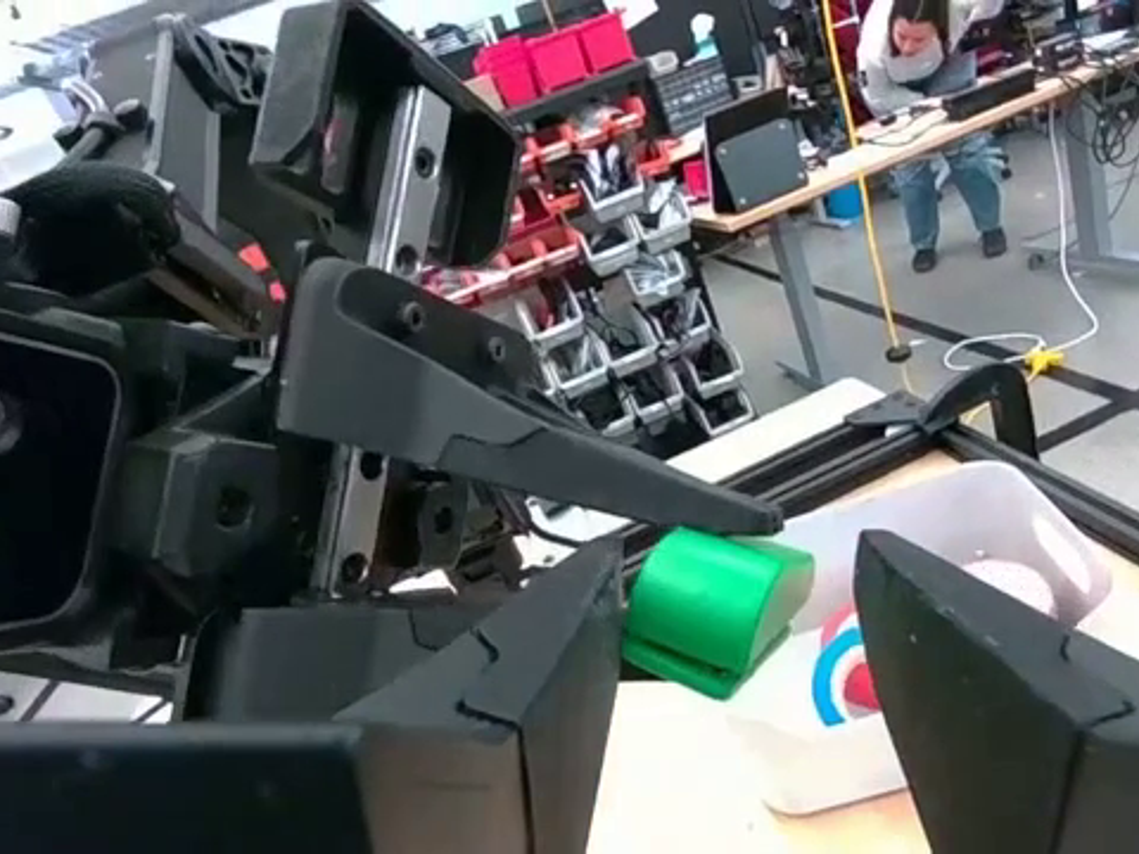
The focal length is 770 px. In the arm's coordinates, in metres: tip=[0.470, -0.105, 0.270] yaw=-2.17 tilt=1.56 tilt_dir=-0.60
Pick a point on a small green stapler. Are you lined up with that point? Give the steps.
Small green stapler: at (710, 603)
Going straight down, the gripper lands at: (737, 564)
Offset right in the picture ≈ -0.004 m
Offset up in the picture ≈ -0.010 m
Picture right, in the arm's axes = (cos(yaw), sin(yaw)) = (cos(-2.17), sin(-2.17)) = (-0.564, -0.826)
Picture up, in the arm's axes = (-sin(yaw), cos(yaw)) = (0.826, -0.564)
Move = offset right × picture right + offset up × picture up = -0.004 × (-0.564, -0.826) + (-0.010) × (0.826, -0.564) = (-0.006, 0.009) m
Target = tip + move = (0.470, -0.105) + (-0.006, 0.009) = (0.464, -0.096) m
Distance to move = √((-0.006)² + 0.009²) = 0.011 m
Lined up (within 0.02 m)? 0.011 < 0.02, so yes
